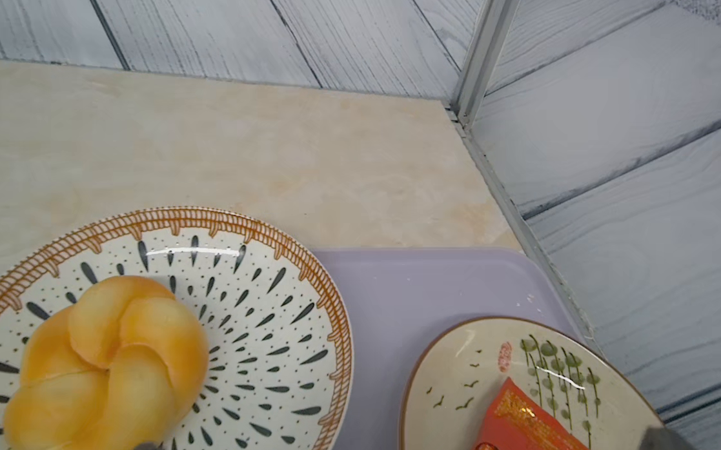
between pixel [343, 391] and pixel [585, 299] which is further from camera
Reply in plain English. Pixel [585, 299] is further away.
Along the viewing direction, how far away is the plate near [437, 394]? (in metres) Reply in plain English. Somewhere near 0.27 metres.
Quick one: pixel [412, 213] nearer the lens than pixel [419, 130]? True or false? true
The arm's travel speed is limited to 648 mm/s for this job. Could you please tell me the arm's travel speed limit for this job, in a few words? 648 mm/s
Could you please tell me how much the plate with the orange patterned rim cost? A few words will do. Can't tell from the photo.
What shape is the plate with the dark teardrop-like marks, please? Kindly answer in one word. Round
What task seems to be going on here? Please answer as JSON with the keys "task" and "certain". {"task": "handling items on plates, possibly picking up or placing one", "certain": false}
